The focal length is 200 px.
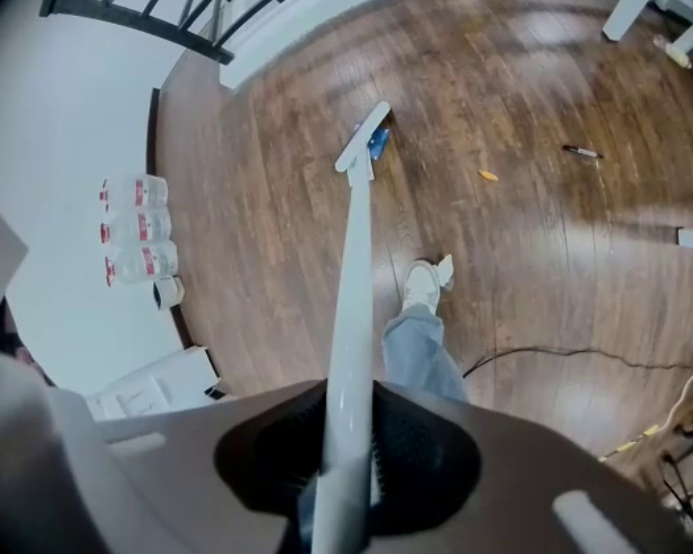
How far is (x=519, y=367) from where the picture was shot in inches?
18.31

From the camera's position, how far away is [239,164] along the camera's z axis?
78.3 centimetres

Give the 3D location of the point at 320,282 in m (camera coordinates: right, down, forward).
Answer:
(-0.096, 0.021, 0.715)

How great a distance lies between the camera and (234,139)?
2.534 ft

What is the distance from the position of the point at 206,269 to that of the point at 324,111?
1046 millimetres

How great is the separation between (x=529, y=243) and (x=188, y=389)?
6.417 ft

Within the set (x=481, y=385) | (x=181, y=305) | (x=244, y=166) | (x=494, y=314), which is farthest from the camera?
(x=181, y=305)

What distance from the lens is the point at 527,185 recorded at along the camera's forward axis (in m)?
0.379

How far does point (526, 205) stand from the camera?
0.392 meters

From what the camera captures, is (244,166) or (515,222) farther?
(244,166)

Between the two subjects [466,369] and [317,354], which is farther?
[317,354]

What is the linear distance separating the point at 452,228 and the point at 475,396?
0.567 meters

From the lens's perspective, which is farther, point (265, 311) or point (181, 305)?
point (181, 305)

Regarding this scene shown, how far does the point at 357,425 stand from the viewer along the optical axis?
0.258 feet

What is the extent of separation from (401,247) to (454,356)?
386mm

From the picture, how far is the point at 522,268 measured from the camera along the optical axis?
42.7 centimetres

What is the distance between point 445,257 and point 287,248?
55.9 centimetres

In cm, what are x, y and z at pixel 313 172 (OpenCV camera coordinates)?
(-11.4, -36.0, 63.6)

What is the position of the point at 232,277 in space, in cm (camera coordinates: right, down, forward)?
(-58.3, 0.1, 94.9)

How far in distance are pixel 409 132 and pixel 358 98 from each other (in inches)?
8.58

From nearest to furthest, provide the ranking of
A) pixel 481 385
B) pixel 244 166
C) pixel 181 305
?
pixel 481 385, pixel 244 166, pixel 181 305

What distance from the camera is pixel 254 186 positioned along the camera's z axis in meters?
0.767

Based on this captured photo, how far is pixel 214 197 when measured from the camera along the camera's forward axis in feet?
2.967
